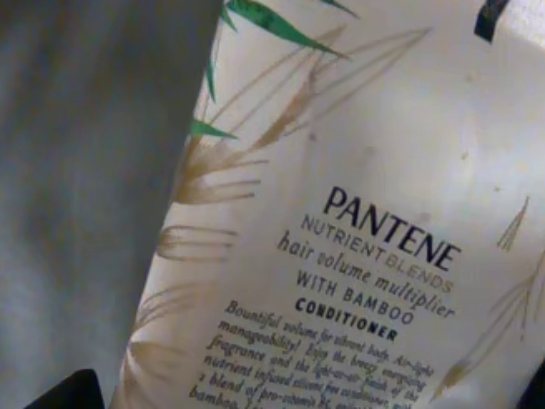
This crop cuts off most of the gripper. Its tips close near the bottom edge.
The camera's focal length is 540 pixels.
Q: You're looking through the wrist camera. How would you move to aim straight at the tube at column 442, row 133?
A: right: 2.0 cm, up: 4.9 cm
